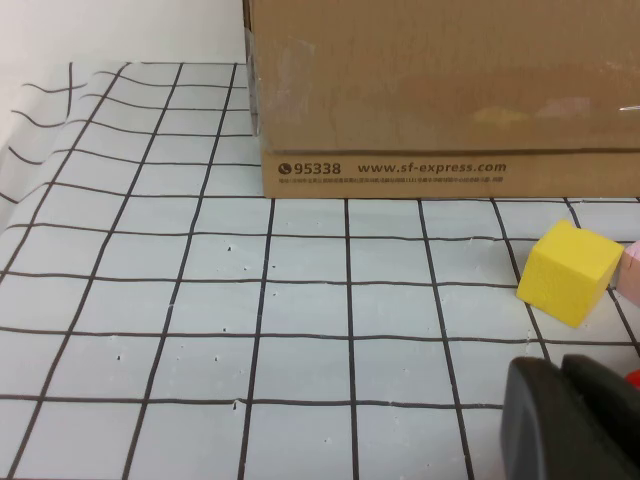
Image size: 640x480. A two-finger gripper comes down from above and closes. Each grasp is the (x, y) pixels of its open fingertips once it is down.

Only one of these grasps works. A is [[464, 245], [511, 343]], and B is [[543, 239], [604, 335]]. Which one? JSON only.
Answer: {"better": "B", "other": "misses"}

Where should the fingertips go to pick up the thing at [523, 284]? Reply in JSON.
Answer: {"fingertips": [[514, 259], [618, 310]]}

